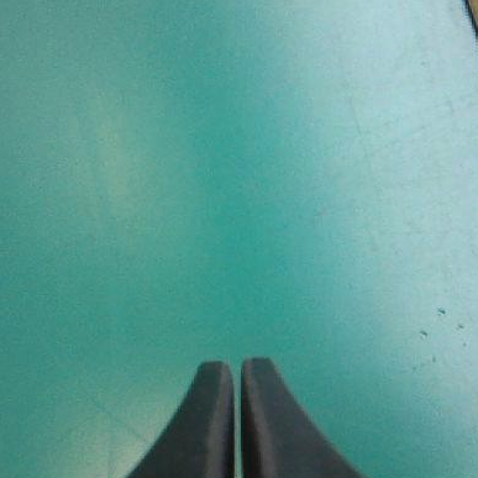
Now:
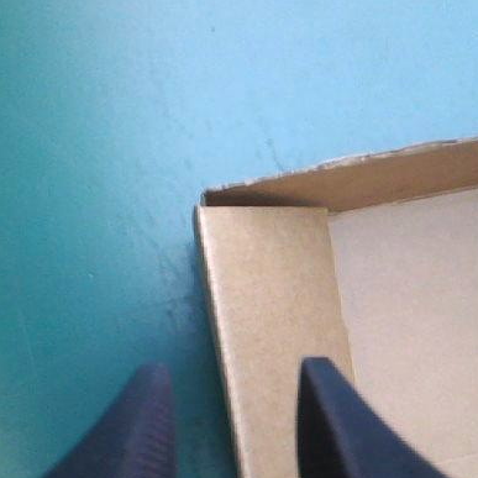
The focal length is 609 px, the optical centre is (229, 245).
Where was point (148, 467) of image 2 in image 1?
on the gripper
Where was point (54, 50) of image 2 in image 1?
out of view
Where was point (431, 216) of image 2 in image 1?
out of view
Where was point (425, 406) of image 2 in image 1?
out of view
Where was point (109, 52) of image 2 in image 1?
out of view
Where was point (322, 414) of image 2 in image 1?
on the gripper
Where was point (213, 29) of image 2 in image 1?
out of view
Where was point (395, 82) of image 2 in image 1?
out of view
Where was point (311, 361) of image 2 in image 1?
on the gripper
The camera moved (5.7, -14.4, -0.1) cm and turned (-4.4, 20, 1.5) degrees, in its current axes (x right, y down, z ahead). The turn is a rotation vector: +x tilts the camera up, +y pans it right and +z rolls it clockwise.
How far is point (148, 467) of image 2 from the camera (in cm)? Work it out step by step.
In image 1: it moves with the camera, so can't triangulate
Depth ≈ 8.8 cm
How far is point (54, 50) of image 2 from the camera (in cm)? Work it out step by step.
In image 1: out of view, so can't triangulate
Depth ≈ 34.7 cm
